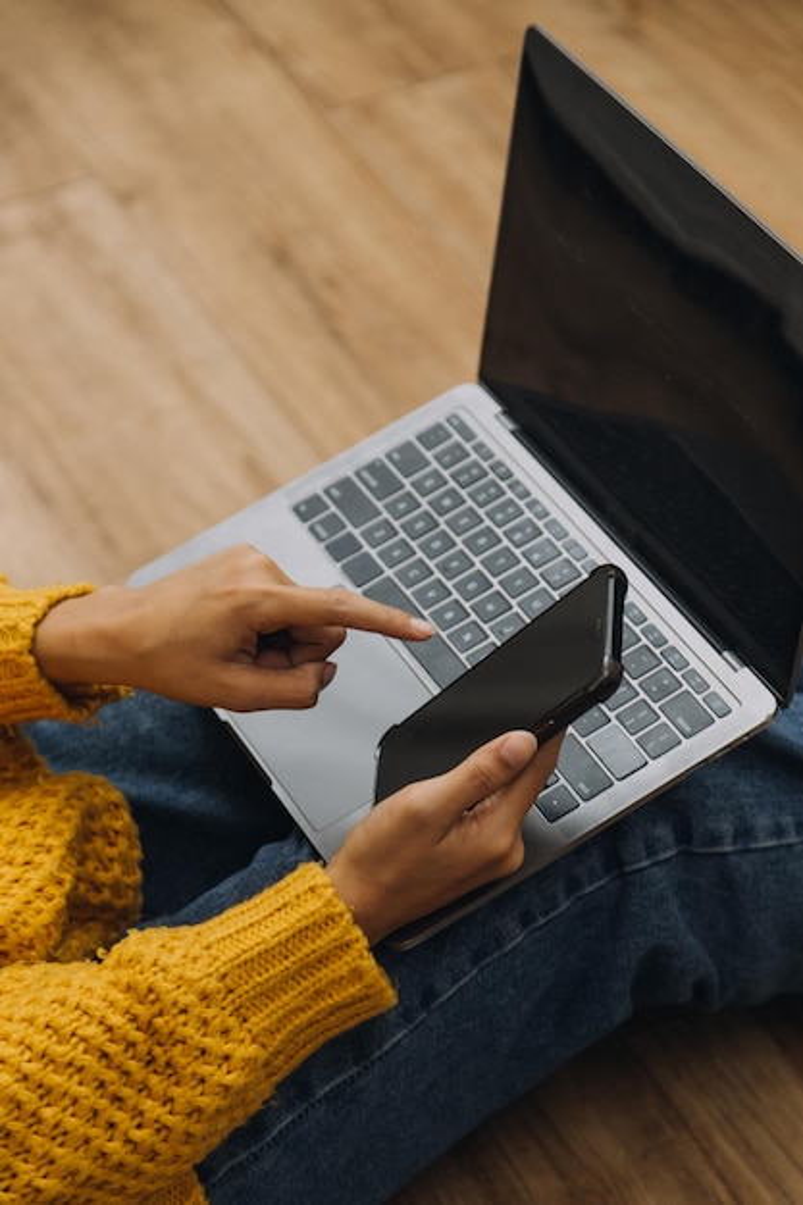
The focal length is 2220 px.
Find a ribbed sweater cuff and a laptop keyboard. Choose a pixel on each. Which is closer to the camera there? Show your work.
Ribbed sweater cuff: at (297, 965), depth ≈ 109.8 cm
Laptop keyboard: at (495, 588), depth ≈ 124.1 cm
Comparison: 109.8 < 124.1
Closer: ribbed sweater cuff
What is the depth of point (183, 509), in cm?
154.4
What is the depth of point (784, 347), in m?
1.101
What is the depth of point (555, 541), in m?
1.249
